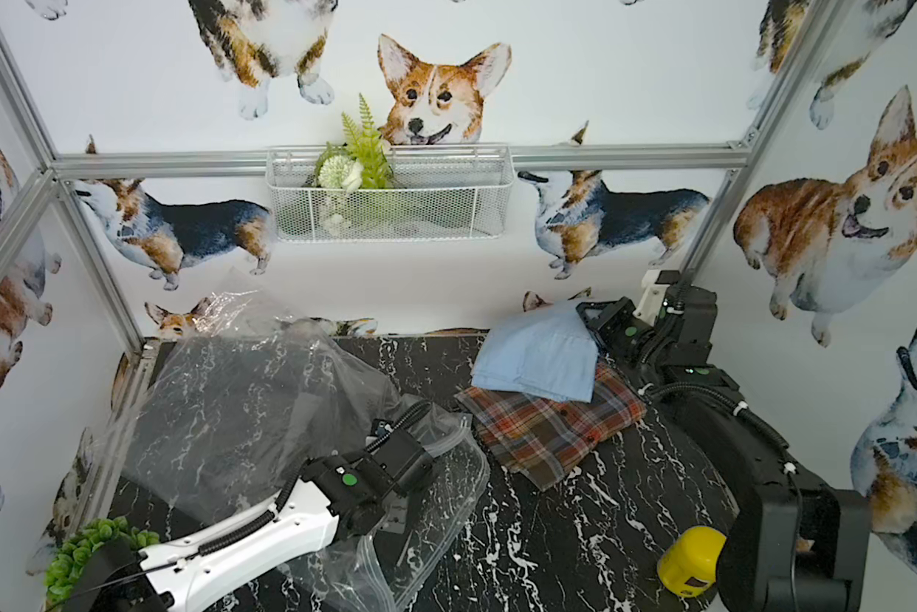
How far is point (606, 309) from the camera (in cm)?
79.7
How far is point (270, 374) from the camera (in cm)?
118.2
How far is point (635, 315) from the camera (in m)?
0.797
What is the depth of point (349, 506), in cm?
55.2
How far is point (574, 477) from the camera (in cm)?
101.3
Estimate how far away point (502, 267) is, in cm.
114.5
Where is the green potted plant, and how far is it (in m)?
(115, 531), 0.759 m
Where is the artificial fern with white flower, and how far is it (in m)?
(351, 174), 0.829 m
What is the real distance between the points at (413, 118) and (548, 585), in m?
0.793
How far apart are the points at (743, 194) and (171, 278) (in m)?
1.101
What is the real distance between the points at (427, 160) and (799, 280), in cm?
63.0
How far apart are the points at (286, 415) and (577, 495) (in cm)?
56.8
